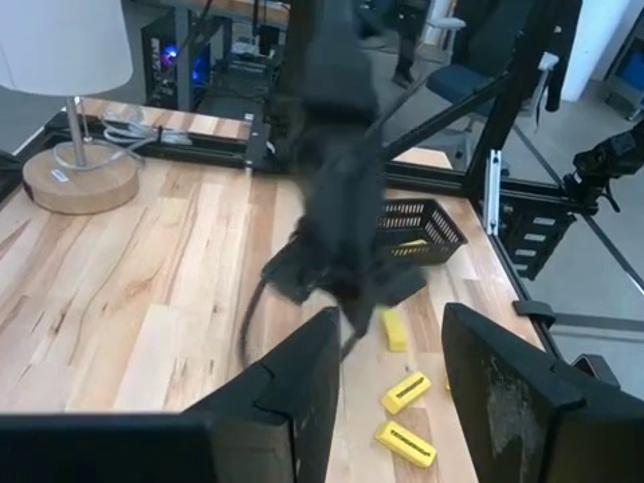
The spot at pixel (494,51) lies at roughly 100.2in from the camera.
Weighing the spot at pixel (318,101) against the spot at pixel (243,240) for camera distance, the nearer is the spot at pixel (318,101).
Along the optical axis, the spot at pixel (495,43) is offset behind the spot at pixel (252,329) by 79.3in.
From the lens, the spot at pixel (70,205) is about 24.1in away.
Looking through the camera, the spot at pixel (635,193) is about 120.8in away.
A string stretched from the spot at pixel (243,240) to the spot at pixel (252,329) would measure 6.4in.
The estimated distance from the spot at pixel (495,43) to the spot at pixel (635,193) is 64.8in.
